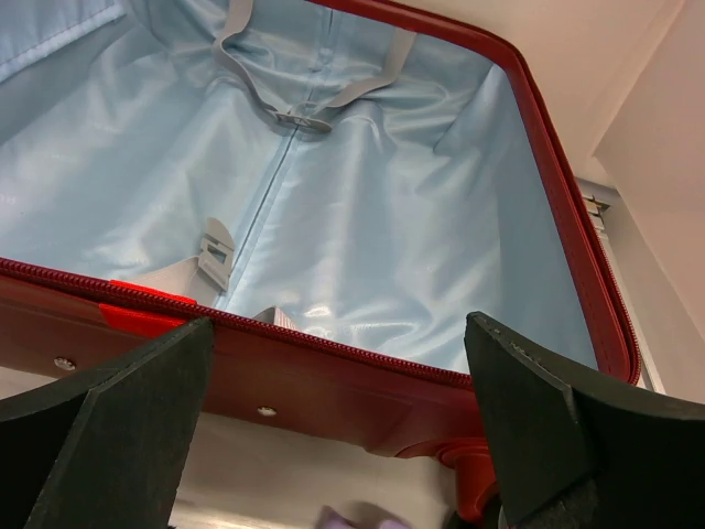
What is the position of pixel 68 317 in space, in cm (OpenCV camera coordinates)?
(-10.7, 1.9, 16.2)

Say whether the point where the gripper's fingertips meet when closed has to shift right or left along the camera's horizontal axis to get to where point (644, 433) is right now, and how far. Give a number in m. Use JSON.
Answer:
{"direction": "right", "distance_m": 0.044}

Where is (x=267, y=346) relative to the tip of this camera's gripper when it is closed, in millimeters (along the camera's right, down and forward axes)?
(-27, 10, 11)

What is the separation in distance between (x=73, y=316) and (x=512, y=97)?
39.2cm

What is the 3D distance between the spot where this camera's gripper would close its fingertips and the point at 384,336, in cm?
14.8

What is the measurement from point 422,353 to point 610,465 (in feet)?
0.746

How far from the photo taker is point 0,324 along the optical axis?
0.178 meters

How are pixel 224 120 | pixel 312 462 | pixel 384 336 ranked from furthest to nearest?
pixel 224 120 > pixel 384 336 > pixel 312 462

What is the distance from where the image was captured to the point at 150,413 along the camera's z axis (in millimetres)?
103

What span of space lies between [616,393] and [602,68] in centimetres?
50.3

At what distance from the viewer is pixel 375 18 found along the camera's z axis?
437mm

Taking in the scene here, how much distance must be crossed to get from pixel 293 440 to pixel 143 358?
163mm

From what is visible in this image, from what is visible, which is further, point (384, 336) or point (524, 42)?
point (524, 42)

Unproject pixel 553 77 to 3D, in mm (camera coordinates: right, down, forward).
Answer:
(222, -212, 481)

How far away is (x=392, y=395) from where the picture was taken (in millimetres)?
178

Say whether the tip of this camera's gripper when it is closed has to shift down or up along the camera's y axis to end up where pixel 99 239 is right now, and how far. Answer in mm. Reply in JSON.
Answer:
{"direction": "up", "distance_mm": 38}

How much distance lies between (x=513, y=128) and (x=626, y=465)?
36.5 cm

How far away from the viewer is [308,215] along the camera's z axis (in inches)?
13.83

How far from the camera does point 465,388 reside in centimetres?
16.4

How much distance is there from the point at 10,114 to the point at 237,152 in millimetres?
160

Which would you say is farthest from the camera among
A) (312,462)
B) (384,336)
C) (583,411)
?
(384,336)

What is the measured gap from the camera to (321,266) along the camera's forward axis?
0.312 meters

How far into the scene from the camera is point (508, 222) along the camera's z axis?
0.339m

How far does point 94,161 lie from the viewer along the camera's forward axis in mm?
335

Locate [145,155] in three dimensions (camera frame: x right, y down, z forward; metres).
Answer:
(-0.172, -0.092, 0.357)

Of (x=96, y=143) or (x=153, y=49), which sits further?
(x=153, y=49)
